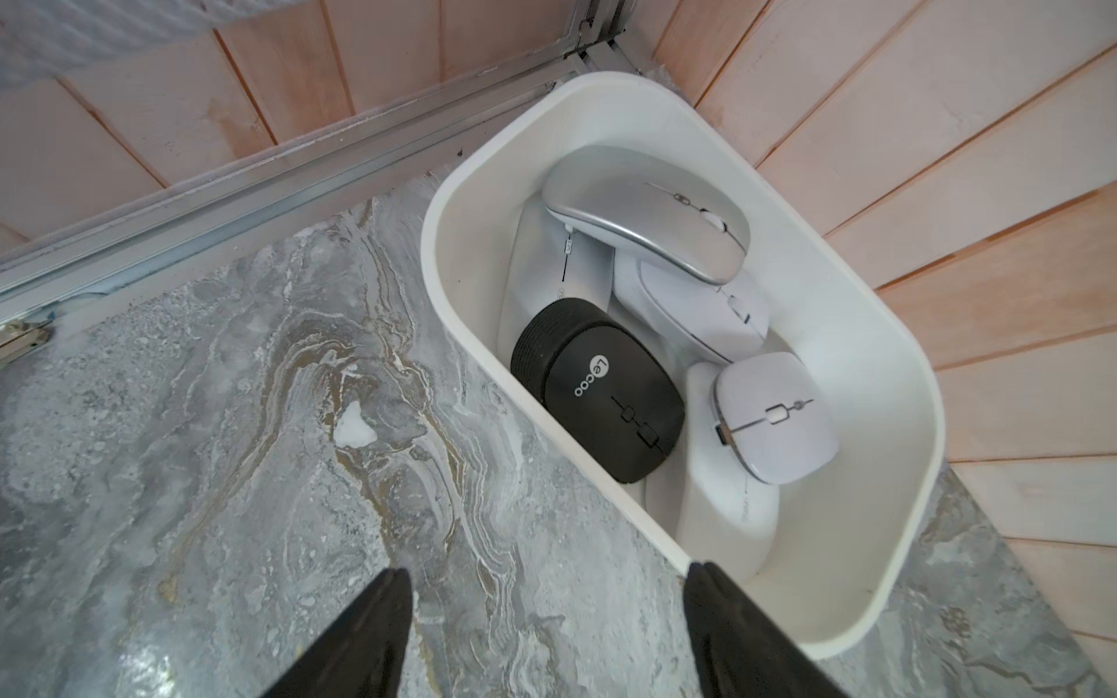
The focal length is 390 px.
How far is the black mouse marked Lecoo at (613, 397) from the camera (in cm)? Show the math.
True size ≈ 9.5 cm
Edge pixels: (534, 316), (669, 454)
Apparent size = √((669 - 534)² + (454 - 316)²) = 193 px
Depth = focal length · true size / apparent size = 390 · 9.5 / 193 = 19.2 cm
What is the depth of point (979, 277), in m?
0.23
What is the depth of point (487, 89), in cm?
28.8
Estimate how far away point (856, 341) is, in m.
0.21
